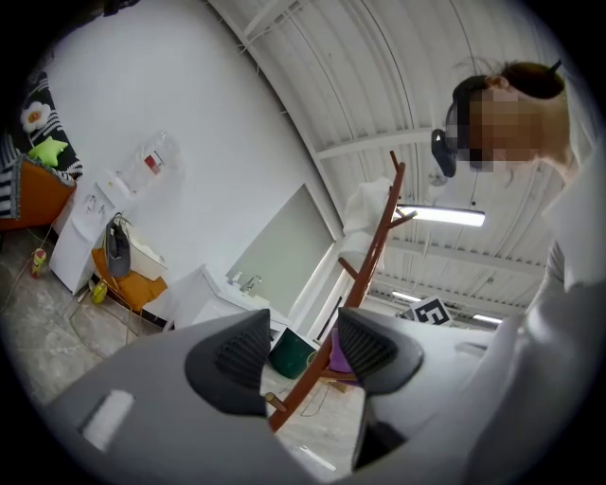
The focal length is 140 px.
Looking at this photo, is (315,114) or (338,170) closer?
(315,114)

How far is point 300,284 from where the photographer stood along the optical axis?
7.793ft

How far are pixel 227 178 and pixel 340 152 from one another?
131.4 cm

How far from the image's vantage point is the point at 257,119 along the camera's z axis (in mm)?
1275

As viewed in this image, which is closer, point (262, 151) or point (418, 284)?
point (262, 151)

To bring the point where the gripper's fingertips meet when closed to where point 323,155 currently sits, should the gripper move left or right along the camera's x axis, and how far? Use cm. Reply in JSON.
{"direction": "right", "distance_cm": 22.6}

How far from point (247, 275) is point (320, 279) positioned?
1.459m

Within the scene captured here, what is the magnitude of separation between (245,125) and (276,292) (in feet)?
6.970

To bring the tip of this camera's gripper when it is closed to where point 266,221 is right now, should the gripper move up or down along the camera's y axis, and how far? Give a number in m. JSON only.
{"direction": "up", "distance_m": 0.286}

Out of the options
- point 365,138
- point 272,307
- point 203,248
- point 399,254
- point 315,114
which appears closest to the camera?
point 203,248

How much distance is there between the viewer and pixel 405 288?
3148 millimetres

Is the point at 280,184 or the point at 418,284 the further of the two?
the point at 418,284

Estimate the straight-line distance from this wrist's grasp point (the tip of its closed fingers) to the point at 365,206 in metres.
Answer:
0.345

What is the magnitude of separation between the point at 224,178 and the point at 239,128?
57.6cm

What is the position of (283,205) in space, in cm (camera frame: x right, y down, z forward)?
(-28.3, -46.1, 177.9)

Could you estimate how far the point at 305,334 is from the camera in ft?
8.685

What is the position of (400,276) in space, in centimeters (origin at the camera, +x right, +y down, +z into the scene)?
(245.3, 91.6, 326.0)

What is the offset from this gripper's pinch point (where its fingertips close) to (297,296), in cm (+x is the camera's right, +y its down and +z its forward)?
(-14.5, 92.0, 226.3)

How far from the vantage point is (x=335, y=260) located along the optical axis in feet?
9.549

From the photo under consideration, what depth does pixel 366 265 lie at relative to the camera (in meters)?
0.315

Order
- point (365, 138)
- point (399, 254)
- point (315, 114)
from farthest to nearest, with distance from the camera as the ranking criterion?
point (399, 254) → point (315, 114) → point (365, 138)

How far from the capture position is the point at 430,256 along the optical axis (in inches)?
77.65

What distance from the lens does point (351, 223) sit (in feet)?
1.466

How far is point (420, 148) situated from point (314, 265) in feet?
7.727

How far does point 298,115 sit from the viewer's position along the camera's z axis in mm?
1432

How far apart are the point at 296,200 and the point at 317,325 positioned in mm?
2654

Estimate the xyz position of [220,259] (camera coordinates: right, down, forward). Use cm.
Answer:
(-84.1, 17.8, 127.3)
